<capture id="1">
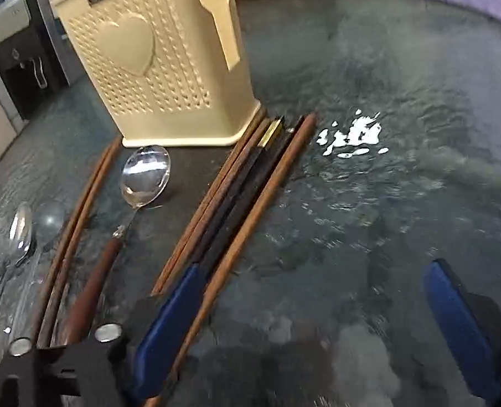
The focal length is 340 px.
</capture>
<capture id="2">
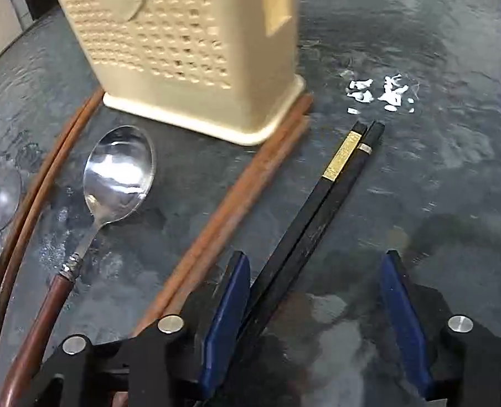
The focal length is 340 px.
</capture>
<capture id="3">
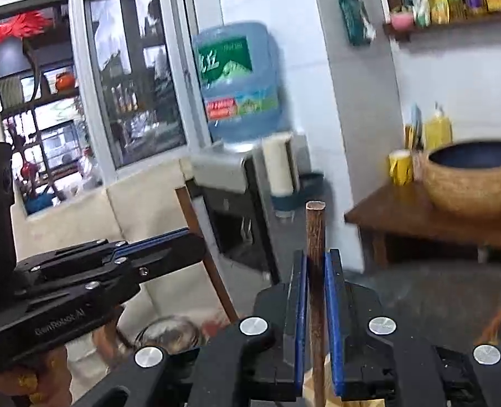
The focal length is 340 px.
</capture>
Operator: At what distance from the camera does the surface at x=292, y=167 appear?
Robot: 99.1cm.
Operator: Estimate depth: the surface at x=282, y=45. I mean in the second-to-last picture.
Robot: 15.4cm.
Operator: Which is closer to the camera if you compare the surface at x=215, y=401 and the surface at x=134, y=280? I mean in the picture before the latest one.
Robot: The surface at x=215, y=401.
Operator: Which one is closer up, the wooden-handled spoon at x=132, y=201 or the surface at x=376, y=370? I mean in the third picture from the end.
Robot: The surface at x=376, y=370.
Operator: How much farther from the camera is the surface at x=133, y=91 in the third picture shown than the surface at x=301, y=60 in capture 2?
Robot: 95.0cm.
